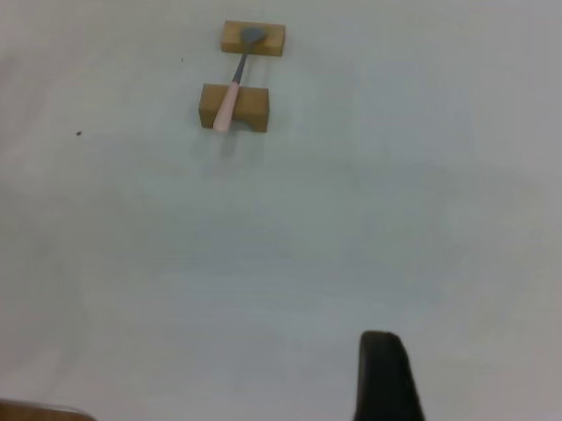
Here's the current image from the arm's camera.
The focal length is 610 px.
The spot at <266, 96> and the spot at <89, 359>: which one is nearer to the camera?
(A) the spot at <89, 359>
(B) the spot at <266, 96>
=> (A) the spot at <89, 359>
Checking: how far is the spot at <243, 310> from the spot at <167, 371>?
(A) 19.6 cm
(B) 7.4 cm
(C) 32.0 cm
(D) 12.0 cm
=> (B) 7.4 cm
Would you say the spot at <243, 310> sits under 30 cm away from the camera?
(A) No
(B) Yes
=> (A) No
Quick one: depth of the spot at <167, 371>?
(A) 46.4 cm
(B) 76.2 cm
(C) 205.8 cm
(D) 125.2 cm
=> (A) 46.4 cm
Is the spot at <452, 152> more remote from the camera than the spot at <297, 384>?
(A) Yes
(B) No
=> (A) Yes
